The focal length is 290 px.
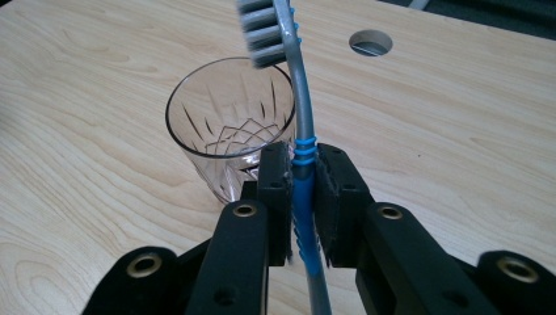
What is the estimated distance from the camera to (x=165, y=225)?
0.236 metres

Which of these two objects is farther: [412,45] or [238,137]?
[412,45]

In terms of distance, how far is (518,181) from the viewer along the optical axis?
232mm

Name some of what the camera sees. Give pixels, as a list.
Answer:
- clear cut-glass mug (226, 124)

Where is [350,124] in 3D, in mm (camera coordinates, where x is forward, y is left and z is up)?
(276, -71, 32)

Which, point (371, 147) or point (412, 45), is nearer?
point (371, 147)

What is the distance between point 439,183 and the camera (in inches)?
9.31

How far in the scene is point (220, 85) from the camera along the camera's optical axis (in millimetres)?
198

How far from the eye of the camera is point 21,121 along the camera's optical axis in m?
0.316

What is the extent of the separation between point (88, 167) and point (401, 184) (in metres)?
0.290

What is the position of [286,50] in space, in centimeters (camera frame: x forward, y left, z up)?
(8.9, -0.3, 3.3)

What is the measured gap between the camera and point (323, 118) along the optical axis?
0.924ft

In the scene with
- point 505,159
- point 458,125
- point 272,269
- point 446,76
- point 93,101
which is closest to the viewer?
point 272,269

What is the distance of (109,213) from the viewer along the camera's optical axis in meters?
0.247

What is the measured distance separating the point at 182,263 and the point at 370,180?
204 millimetres

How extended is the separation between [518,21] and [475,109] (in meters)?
1.518

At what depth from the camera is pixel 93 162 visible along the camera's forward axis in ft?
0.910

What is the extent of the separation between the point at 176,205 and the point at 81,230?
0.270 feet
